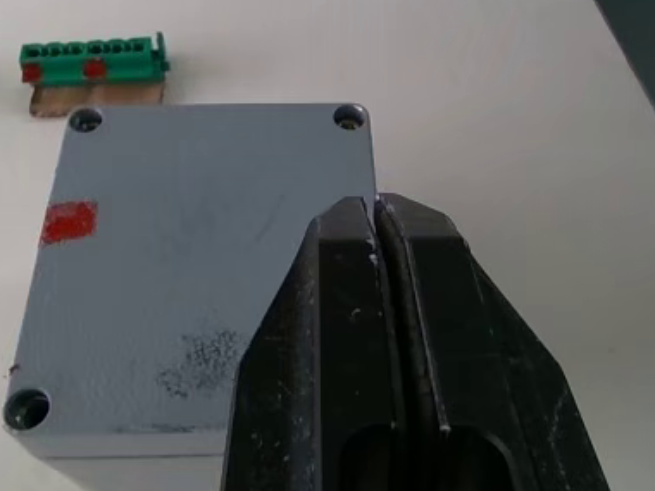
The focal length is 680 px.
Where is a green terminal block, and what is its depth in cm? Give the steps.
Position in the image: (81, 62)
Edges: (21, 68), (166, 56)
Apparent span = sqrt((166 - 21)^2 + (68 - 56)^2) = 145 px
Actual span: about 4.8 cm
Distance = focal length * actual span / apparent span = 680 * 4.8 / 145 = 22.5 cm
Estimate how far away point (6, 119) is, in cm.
23.5
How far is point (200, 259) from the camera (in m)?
0.139
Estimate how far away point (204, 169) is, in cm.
15.2
